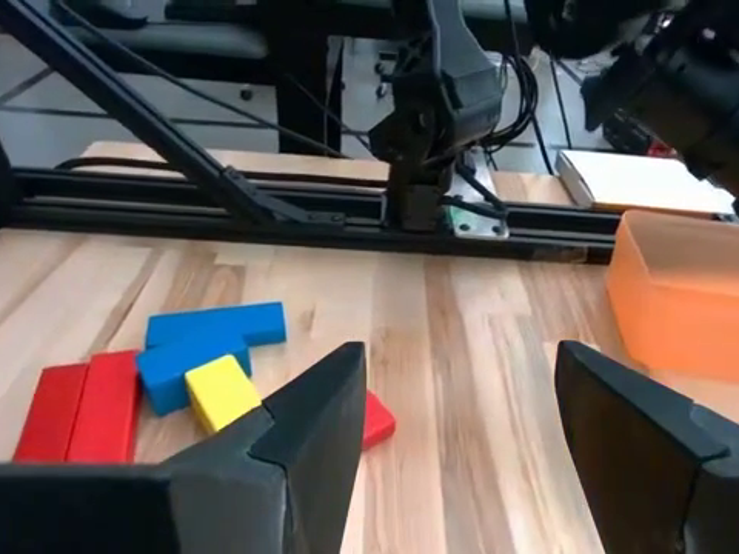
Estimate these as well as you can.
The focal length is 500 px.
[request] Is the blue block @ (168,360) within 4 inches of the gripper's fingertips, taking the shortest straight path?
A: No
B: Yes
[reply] A: No
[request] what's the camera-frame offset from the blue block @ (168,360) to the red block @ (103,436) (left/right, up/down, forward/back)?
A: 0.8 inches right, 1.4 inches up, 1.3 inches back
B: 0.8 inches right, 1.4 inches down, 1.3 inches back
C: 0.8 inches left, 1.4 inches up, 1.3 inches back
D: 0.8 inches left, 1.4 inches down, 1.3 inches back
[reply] D: 0.8 inches left, 1.4 inches down, 1.3 inches back
